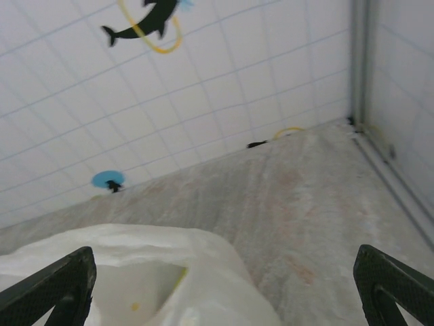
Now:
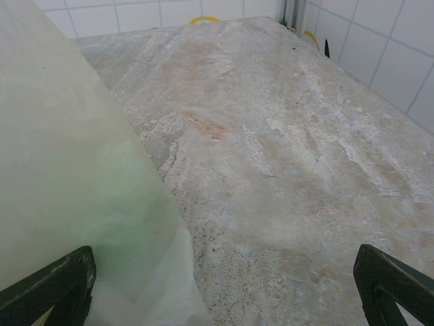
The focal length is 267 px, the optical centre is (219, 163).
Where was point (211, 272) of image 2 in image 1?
out of view
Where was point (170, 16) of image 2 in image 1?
[261, 135]
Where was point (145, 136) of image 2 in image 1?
[267, 278]
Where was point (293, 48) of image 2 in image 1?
[358, 176]
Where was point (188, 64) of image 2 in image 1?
[282, 200]
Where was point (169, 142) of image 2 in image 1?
[281, 284]
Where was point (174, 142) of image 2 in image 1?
[284, 285]
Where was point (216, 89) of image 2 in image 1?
[304, 231]
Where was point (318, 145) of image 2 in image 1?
hidden
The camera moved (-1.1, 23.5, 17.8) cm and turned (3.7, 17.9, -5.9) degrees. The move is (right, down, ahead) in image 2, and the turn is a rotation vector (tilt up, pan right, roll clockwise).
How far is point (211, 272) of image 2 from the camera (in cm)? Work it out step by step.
In image 1: out of view, so can't triangulate
Depth by eye ~ 14.4 cm
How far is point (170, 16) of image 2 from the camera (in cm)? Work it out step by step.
In image 1: (261, 135)
Lens distortion: small
Without the rotation = (261, 135) rotated by (-3.7, -17.9, 5.9) degrees = (179, 153)
Disparity in y = 153 - 16 = 137 px
Pixels from centre = 153 - 163 = -10 px
Depth = (focal length * move down - pixels from centre * move ahead) / disparity = (267 * 23.5 - (-10) * 17.8) / 137 = (6274.5 - (-178)) / 137 = 6452.5 / 137 = 47.1 cm
